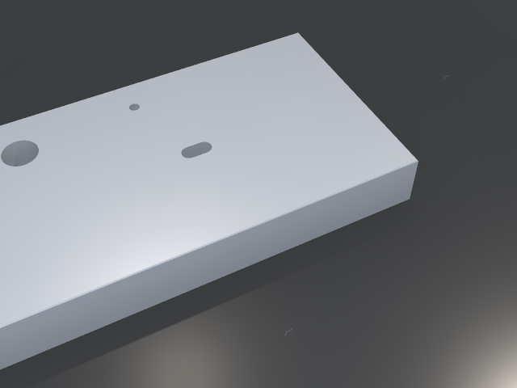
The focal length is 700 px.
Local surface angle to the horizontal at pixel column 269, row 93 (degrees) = 0
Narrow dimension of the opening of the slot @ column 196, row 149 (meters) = 0.007
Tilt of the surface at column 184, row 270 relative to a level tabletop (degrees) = 90
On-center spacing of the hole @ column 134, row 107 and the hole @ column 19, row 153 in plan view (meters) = 0.059
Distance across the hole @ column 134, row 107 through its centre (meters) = 0.005
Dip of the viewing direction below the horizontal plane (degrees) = 48
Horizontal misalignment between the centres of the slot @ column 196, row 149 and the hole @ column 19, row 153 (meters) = 0.082
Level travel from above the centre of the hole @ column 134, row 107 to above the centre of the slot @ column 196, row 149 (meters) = 0.044
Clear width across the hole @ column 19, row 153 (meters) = 0.017
